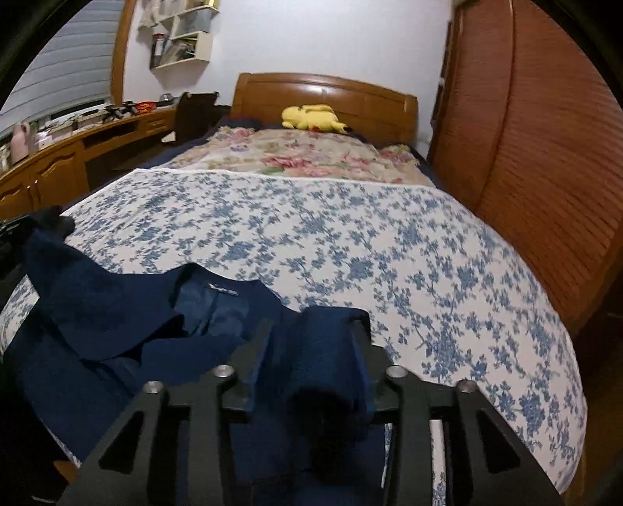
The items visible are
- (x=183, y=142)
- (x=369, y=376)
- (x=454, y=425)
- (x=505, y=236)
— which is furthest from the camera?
(x=183, y=142)

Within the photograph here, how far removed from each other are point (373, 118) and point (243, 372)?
211.3 centimetres

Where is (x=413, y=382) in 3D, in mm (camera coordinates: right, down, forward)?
(33, 37, 66)

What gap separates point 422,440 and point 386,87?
7.432 ft

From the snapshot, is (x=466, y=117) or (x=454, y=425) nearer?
(x=454, y=425)

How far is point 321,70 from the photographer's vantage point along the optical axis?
1561 millimetres

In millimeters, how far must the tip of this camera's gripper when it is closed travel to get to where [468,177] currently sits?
1283

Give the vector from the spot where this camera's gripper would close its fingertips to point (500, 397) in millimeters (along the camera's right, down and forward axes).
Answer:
(324, 190, 148)

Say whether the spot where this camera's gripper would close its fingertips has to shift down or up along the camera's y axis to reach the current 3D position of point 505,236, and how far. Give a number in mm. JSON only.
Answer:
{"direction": "up", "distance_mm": 150}

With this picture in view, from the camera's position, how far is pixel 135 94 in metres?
1.446

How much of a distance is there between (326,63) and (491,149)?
1.549m

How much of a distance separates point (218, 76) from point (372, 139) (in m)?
1.536

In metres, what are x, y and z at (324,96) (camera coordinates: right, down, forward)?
(0.107, -1.386, 1.640)

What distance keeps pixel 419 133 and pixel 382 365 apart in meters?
2.275

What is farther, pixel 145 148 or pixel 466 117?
pixel 145 148

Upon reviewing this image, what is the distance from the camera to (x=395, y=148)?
1.739 metres

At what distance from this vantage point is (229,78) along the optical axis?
162.8cm

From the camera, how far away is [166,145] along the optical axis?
1.573m

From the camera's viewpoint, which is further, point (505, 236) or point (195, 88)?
point (195, 88)

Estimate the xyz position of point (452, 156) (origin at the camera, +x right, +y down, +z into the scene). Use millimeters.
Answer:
(839, -653, 1166)

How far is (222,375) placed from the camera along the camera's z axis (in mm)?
70

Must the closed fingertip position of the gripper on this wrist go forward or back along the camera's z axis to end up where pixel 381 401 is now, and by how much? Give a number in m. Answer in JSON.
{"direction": "back", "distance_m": 0.066}

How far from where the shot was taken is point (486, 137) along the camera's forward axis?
0.798m

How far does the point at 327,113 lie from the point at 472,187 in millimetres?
1257

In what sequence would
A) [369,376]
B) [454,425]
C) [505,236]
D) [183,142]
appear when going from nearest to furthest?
[454,425] < [369,376] < [505,236] < [183,142]

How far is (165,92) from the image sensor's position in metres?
1.668

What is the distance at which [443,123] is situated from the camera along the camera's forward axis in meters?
1.272
